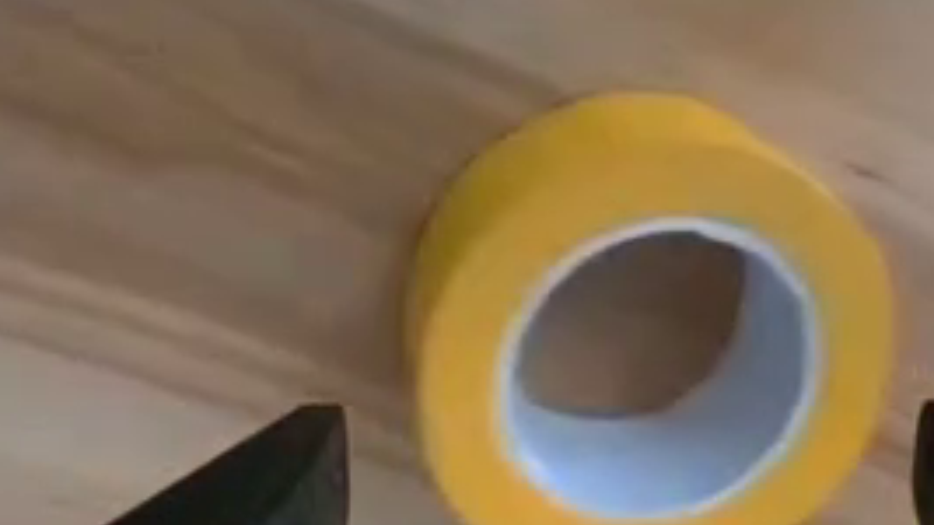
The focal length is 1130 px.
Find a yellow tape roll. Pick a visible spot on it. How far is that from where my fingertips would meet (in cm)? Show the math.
Where the fingertips would meet: at (658, 445), depth ~ 10.9 cm
Yellow tape roll: at (617, 498), depth ~ 14.8 cm
Ahead = object depth - fingertip depth = 14.8 - 10.9 = 3.9 cm
Right of the fingertips ~ -0.2 cm
Down from the fingertips ~ 1.4 cm
Distance = sqrt(ahead**2 + right**2 + down**2) = sqrt(3.9**2 + (-0.2)**2 + 1.4**2) = 4.1 cm
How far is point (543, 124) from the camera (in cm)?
14.7
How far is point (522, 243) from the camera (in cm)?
13.1
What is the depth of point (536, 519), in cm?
14.3
